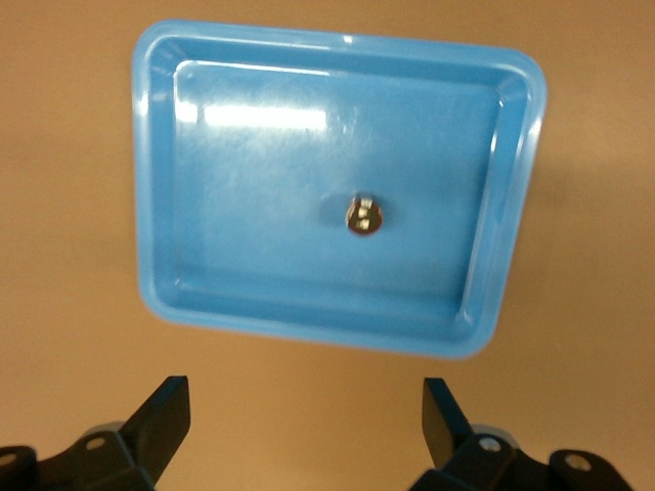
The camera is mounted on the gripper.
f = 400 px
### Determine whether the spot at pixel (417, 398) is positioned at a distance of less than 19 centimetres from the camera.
no

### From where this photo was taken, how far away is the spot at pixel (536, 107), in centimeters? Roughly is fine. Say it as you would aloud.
thirty-one centimetres

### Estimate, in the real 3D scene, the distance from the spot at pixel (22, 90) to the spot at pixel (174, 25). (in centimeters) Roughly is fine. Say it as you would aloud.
seventeen centimetres

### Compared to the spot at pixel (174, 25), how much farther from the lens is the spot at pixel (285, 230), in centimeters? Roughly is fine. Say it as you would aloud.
seven centimetres

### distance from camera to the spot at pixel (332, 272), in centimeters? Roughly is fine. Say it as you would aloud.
thirty-eight centimetres

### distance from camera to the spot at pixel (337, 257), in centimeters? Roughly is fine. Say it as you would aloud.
thirty-eight centimetres

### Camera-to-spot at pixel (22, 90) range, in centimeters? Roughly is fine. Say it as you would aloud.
thirty-six centimetres

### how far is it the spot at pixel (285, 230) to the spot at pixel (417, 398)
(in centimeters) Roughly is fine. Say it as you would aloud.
twenty-two centimetres

